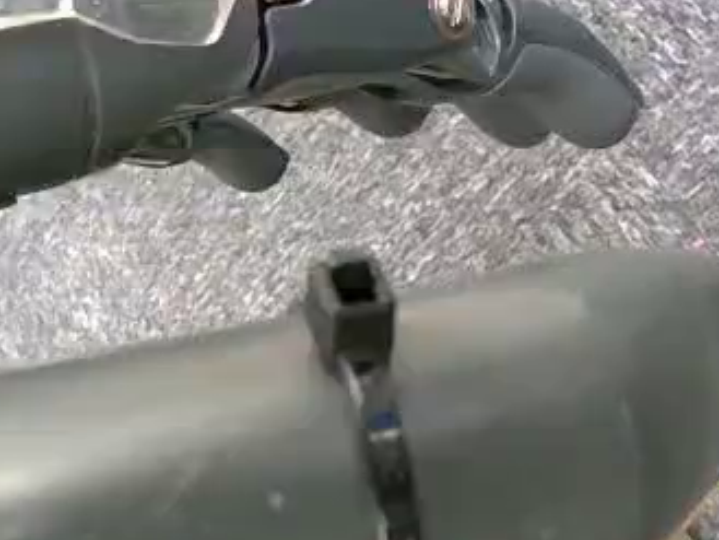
which is deeper the point at (x=366, y=189) or the point at (x=66, y=239)
point at (x=66, y=239)
Please estimate how far the point at (x=366, y=189) lies from the point at (x=383, y=182). [centimeters]
1.9
Camera distance of the point at (x=383, y=182) in centimeters?
80.6
Please tell me the depth of the point at (x=344, y=180) as seen from the camera. [centimeters]
83.5
